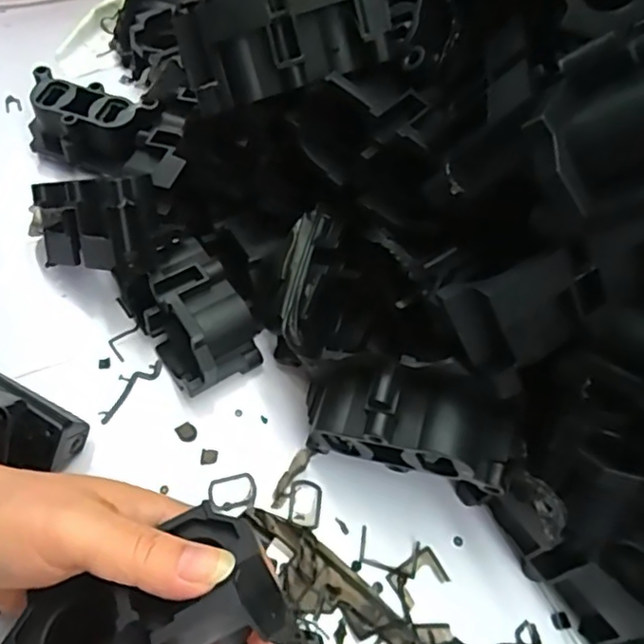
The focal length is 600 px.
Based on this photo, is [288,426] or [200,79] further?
[288,426]

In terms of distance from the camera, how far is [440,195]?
0.246 m

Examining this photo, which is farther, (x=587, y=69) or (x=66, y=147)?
(x=66, y=147)

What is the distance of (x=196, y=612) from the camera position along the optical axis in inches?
8.00

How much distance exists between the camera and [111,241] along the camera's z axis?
316 mm

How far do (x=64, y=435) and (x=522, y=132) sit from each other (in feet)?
0.789

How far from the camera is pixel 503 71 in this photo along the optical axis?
0.252m

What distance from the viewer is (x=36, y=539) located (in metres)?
0.206

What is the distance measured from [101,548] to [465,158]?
196mm

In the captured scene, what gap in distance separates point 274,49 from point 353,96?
46 mm

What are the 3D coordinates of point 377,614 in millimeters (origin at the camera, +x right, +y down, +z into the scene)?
(24, 136, 296)

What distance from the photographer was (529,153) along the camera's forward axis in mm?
213

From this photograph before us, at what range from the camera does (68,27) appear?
530 millimetres

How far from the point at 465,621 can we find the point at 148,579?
16.7cm

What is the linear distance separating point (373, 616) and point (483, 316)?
6.05 inches

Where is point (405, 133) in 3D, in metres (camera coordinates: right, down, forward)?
(0.037, -0.087, 0.281)

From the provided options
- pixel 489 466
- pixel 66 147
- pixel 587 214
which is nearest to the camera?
pixel 587 214

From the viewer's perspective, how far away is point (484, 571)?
1.044 feet

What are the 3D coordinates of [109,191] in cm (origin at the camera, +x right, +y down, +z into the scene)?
(-11.3, -7.0, 30.6)

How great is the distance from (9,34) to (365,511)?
516 millimetres

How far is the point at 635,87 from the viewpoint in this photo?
0.204m

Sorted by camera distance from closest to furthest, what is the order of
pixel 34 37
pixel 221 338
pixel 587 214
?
pixel 587 214
pixel 221 338
pixel 34 37

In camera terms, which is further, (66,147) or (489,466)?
(66,147)
